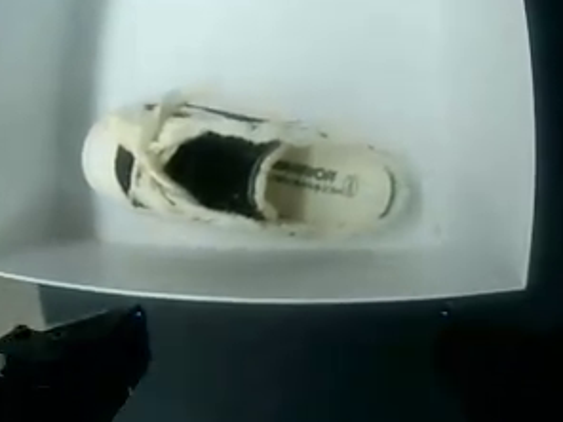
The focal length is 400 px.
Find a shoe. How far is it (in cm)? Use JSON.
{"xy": [204, 164], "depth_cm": 27.4}
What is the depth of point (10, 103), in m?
0.267
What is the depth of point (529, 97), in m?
0.205
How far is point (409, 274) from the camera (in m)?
0.257
